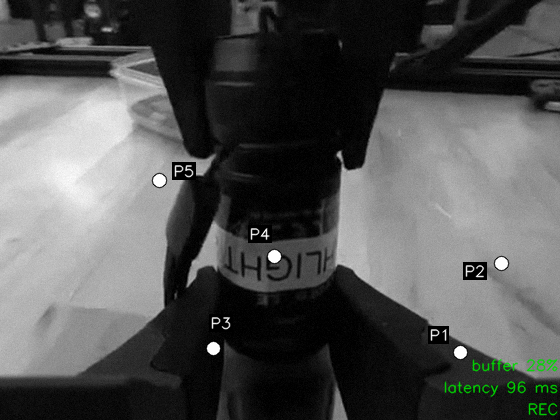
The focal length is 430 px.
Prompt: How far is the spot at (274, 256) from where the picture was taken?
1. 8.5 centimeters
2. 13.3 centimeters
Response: 1.

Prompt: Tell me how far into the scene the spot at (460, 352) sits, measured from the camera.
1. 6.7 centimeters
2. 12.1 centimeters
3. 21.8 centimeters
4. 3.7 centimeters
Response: 1.

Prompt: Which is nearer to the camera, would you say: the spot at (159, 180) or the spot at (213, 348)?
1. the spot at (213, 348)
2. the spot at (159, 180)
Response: 1.

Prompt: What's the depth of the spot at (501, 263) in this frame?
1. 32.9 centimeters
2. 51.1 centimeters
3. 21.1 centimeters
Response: 3.

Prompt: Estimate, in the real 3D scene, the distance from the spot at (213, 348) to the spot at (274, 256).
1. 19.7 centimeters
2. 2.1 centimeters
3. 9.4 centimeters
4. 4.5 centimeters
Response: 2.

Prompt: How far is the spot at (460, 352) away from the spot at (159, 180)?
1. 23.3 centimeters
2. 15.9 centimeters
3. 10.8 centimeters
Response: 1.

